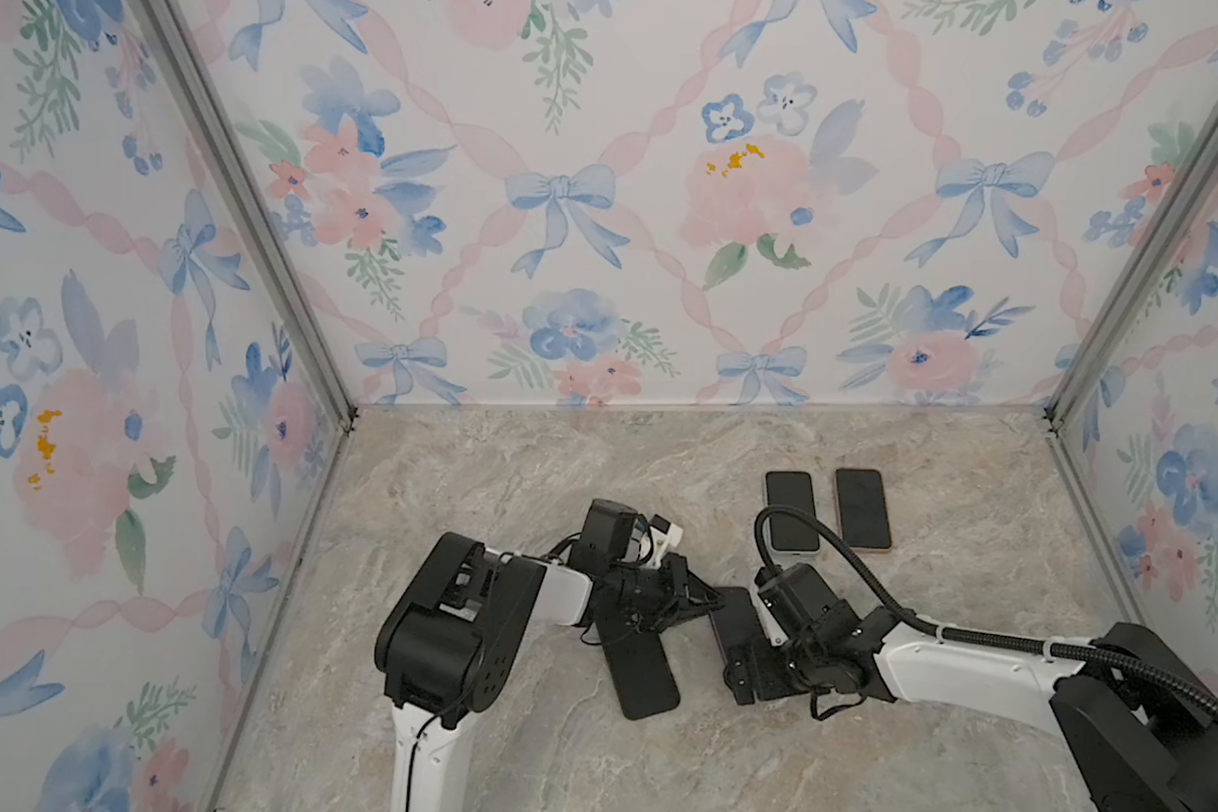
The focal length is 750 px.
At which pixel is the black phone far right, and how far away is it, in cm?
(863, 524), 108.6 cm
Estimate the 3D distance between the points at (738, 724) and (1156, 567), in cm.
63.9
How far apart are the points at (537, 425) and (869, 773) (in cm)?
70.8
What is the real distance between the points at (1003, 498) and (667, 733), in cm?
61.8
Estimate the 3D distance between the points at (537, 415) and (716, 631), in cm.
49.4
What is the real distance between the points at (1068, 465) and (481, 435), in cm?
95.1
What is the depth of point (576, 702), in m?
0.922
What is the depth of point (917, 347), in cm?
118.5
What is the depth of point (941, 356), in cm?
119.2
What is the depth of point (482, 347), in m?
1.171
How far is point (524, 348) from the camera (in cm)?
117.7
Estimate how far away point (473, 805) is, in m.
0.844
